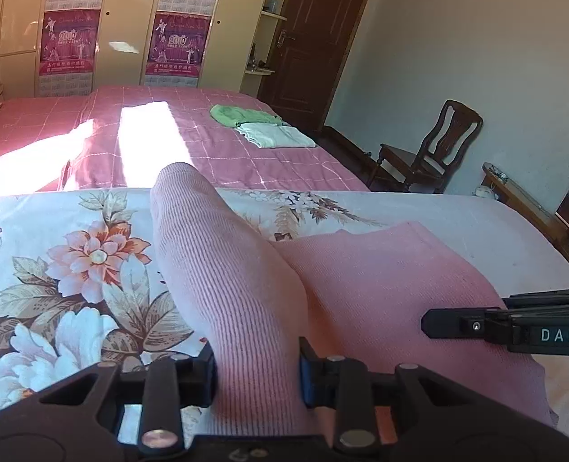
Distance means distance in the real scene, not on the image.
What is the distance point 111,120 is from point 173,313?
1.121 metres

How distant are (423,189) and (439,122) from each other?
55.8 cm

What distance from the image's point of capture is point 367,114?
3.009 metres

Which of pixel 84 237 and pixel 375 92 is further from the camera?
pixel 375 92

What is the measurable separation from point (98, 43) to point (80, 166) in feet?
4.793

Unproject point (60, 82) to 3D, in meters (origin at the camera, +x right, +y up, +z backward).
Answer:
(-1.409, 1.010, -1.657)

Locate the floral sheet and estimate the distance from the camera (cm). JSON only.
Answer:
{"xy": [20, 273], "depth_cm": 21.0}

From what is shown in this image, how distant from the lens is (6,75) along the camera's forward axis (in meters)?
1.406

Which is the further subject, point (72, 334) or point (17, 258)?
point (17, 258)

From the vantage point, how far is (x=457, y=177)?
2229mm

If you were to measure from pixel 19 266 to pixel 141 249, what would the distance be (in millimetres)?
113

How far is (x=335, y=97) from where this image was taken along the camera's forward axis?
3347mm

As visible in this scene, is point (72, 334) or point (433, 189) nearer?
point (72, 334)

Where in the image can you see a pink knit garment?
(381, 282)

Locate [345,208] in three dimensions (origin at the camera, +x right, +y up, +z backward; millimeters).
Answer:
(82, 30, -444)

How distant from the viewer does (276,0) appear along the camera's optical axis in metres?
2.316

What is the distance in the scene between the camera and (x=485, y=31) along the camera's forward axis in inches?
70.16

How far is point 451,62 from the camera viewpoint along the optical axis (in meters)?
2.117

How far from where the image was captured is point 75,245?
0.838ft
